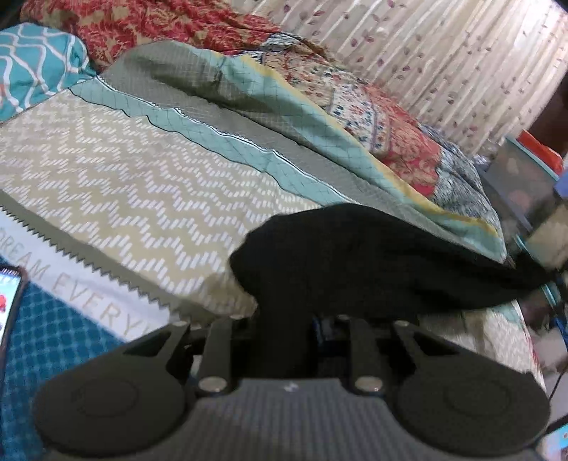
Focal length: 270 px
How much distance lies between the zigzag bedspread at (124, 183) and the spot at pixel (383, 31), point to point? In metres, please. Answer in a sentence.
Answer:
In the real scene, the zigzag bedspread at (124, 183) and the spot at pixel (383, 31) are separated by 1.268 metres, point to point.
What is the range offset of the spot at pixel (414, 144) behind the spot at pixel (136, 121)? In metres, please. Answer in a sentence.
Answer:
The depth gap between the spot at pixel (136, 121) and the farther spot at pixel (414, 144) is 0.298 metres.
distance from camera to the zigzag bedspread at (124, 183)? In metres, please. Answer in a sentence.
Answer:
The estimated depth of the zigzag bedspread at (124, 183) from the camera is 0.255 metres.
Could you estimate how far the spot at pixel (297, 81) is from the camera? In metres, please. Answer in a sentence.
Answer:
The camera depth at the spot at pixel (297, 81) is 0.568 metres.
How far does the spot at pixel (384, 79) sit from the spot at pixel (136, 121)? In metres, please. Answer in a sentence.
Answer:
The spot at pixel (384, 79) lies at a distance from the spot at pixel (136, 121) of about 1.175 metres.
